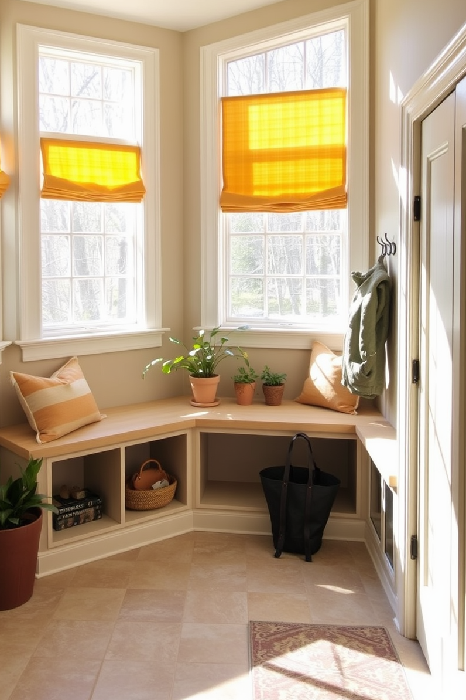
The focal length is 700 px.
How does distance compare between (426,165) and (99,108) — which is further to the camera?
(99,108)

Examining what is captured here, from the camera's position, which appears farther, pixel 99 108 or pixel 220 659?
pixel 99 108

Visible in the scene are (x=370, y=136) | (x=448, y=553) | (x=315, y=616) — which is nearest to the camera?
(x=448, y=553)

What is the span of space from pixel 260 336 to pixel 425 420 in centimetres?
185

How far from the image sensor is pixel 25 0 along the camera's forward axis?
3997mm

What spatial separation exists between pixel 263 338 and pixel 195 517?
1.20m

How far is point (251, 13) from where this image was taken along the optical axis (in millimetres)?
4361

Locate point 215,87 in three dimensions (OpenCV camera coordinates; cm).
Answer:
(-11, -173, 455)

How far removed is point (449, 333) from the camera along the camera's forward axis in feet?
7.82

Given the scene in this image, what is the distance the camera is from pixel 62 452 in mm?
3604

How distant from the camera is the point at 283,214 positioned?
4.49 meters

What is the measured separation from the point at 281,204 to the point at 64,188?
1346mm

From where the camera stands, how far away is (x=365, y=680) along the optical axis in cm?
269

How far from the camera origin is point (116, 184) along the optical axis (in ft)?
14.4

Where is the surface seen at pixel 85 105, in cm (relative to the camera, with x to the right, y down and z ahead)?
(-93, -154, 434)

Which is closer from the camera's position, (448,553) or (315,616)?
(448,553)

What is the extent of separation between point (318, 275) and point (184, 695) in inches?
104

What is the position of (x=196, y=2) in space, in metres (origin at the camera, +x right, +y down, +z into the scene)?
(-0.22, -2.10, 4.17)

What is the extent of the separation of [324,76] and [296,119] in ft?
1.03

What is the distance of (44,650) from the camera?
2.88m

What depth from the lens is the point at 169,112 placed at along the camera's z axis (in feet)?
15.1

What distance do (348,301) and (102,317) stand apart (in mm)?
1578

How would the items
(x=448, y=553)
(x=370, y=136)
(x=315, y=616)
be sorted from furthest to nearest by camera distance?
(x=370, y=136)
(x=315, y=616)
(x=448, y=553)
